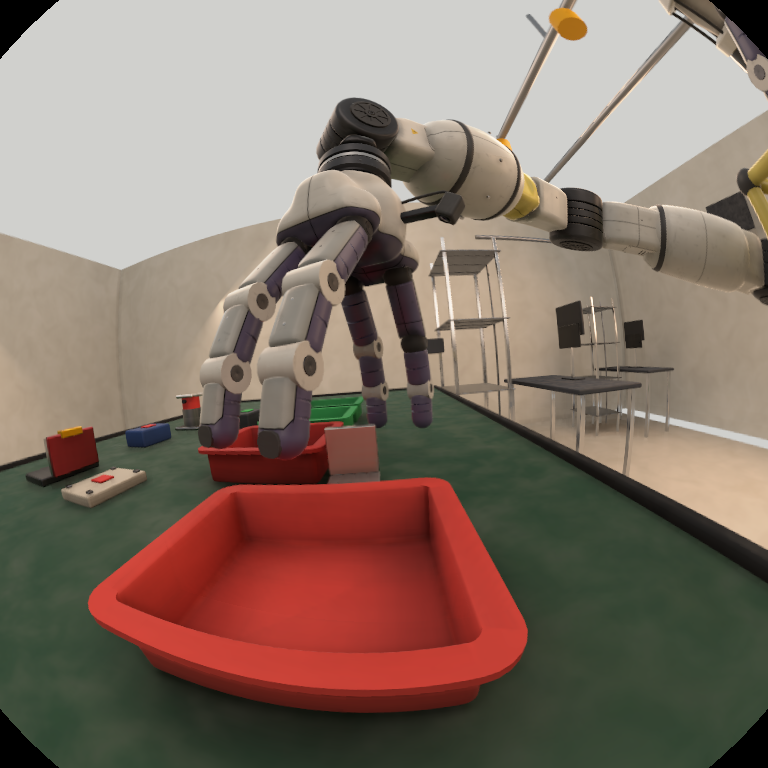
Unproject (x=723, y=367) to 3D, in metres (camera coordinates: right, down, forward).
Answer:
(3.580, -0.174, 1.732)

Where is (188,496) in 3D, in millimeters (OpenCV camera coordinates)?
(-197, 113, 247)

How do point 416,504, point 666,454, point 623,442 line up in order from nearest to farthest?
point 416,504 → point 666,454 → point 623,442

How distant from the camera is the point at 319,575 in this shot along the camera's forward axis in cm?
13.9

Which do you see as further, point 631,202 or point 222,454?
point 631,202

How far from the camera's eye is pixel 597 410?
2.595m

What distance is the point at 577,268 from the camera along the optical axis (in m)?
3.467

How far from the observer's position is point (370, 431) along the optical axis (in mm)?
287

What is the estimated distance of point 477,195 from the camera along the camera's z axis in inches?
13.52

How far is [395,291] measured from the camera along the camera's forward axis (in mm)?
303

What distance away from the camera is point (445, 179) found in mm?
322

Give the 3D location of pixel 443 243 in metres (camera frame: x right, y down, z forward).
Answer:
(0.385, -0.909, 1.794)

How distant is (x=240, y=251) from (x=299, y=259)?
4182mm

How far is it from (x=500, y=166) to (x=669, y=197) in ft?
13.565

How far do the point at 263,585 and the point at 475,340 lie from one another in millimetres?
3696

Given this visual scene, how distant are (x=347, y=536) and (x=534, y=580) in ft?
0.372

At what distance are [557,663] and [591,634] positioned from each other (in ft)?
0.069

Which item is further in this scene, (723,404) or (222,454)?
(723,404)

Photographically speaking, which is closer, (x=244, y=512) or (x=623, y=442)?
(x=244, y=512)

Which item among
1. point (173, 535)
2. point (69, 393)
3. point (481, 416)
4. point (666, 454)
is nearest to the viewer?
point (173, 535)

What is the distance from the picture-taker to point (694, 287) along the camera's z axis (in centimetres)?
200.4

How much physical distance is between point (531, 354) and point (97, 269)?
6621 mm

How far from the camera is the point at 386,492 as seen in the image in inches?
6.73
